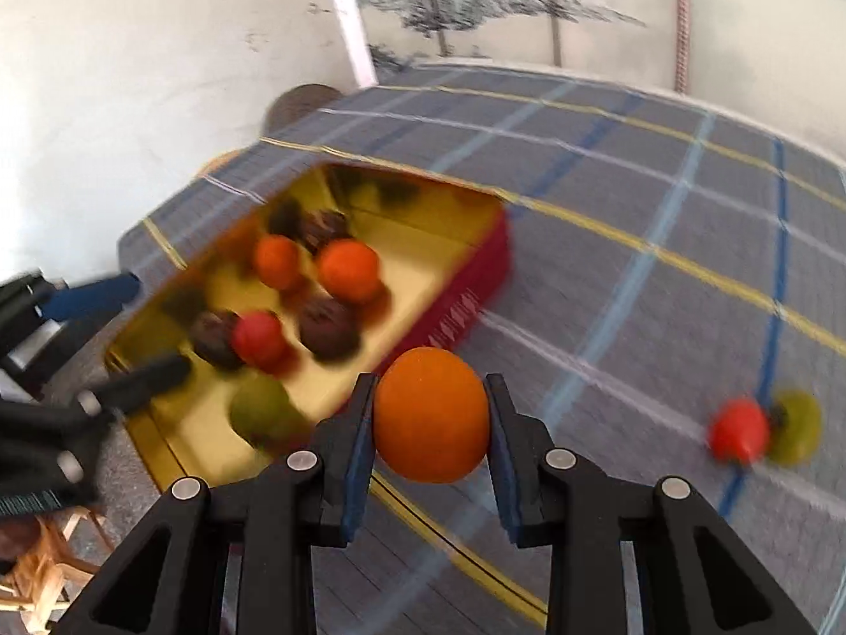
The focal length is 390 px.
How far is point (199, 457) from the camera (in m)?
0.185
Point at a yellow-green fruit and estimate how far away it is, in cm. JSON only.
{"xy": [264, 417], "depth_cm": 16.9}
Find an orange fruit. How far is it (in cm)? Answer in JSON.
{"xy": [430, 411], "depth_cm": 9.5}
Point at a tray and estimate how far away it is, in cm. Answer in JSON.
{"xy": [437, 235], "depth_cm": 27.8}
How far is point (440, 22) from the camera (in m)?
1.229
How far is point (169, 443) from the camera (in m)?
0.193
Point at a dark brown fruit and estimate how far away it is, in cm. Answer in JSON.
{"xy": [328, 328], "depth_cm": 21.4}
